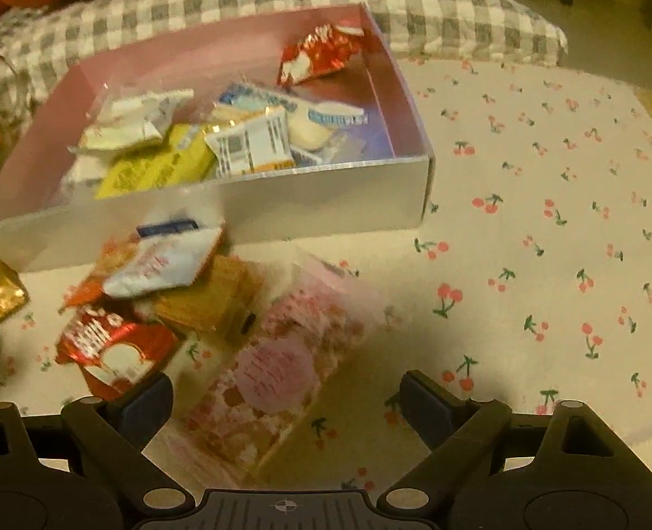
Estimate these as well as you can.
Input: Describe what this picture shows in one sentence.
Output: A black gripper is held over a cherry-patterned tablecloth with several wrapped snacks on it, next to an open box with a pink interior that holds more small packets.
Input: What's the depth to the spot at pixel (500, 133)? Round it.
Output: 0.25 m.
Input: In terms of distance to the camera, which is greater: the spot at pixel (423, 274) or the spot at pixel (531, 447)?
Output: The spot at pixel (423, 274).
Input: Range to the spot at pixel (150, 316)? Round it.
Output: 0.17 m.
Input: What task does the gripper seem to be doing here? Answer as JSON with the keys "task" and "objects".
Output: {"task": "picking up or sorting packaged items between the table and a box", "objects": ["wrapped snacks", "open box", "table"]}
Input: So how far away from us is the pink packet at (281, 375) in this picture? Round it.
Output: 0.14 m.
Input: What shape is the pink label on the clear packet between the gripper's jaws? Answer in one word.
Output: Round
